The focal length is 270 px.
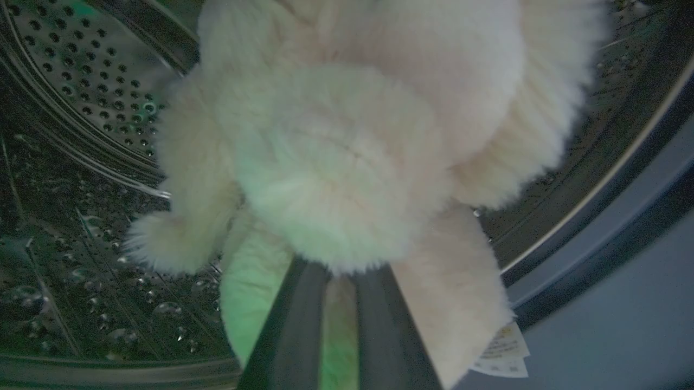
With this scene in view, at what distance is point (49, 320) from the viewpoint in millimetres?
132

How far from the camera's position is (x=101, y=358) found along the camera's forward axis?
0.449 feet

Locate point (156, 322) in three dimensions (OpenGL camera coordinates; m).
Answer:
(-0.129, -0.093, -0.180)

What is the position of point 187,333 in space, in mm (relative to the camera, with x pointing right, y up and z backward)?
(-111, -104, -186)

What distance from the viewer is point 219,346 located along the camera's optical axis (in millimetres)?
191

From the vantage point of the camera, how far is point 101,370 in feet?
0.432

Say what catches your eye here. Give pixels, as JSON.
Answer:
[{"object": "fluffy cream plush toy", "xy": [347, 163]}]

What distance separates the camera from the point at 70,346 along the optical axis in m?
0.130

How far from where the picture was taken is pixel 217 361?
0.582 ft

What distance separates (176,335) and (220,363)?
0.036 m

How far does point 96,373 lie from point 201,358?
0.190 ft

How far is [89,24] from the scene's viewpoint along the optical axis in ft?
0.783

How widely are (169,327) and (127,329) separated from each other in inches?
1.03

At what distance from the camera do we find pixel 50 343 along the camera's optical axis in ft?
0.402
